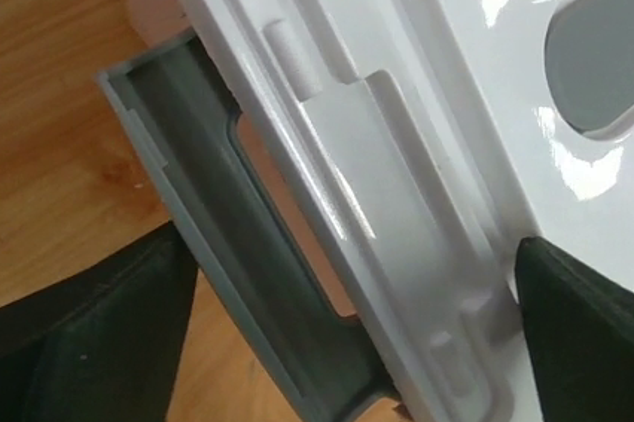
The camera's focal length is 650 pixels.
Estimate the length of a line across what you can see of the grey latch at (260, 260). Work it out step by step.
Actual size: about 8.0 cm
Endpoints: (144, 55), (350, 420)
Size in the image = sqrt((350 - 144)^2 + (420 - 55)^2) = 419 px
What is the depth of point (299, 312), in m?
0.124
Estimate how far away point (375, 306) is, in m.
0.117
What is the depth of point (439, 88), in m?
0.127
